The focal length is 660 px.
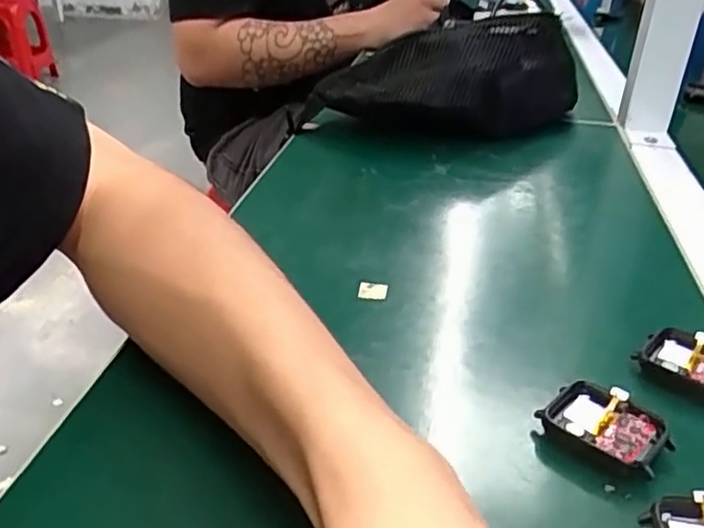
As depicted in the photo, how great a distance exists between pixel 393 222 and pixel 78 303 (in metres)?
1.368

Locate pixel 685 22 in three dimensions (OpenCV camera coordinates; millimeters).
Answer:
(292, -212, 579)

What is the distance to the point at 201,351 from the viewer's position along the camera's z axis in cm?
26.3

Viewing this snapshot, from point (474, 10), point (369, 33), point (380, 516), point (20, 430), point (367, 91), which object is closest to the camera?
point (380, 516)

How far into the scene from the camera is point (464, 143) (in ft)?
1.908

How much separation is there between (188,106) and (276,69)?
25.6 centimetres

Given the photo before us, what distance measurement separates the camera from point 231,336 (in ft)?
0.808

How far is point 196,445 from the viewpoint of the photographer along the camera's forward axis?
262 mm

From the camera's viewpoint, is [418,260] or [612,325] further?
[612,325]

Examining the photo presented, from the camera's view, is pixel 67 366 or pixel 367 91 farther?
pixel 67 366

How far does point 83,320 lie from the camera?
1560 millimetres

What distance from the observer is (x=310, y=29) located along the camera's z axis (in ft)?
3.037

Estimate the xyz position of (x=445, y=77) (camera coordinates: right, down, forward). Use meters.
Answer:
(0.079, -0.158, 0.558)

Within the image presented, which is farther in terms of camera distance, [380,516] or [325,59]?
[325,59]

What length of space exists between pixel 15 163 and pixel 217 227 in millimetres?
91

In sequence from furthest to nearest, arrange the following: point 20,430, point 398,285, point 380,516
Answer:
point 20,430 > point 398,285 > point 380,516

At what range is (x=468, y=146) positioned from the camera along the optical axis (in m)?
0.580

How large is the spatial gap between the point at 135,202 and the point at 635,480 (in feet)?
0.811

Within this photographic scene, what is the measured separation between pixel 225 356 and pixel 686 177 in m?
0.538

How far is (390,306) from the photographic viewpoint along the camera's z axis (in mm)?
360

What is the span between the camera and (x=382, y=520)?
172 millimetres

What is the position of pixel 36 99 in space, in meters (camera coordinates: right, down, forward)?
(-0.152, -0.080, 0.316)

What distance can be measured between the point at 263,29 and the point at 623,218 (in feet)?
1.836
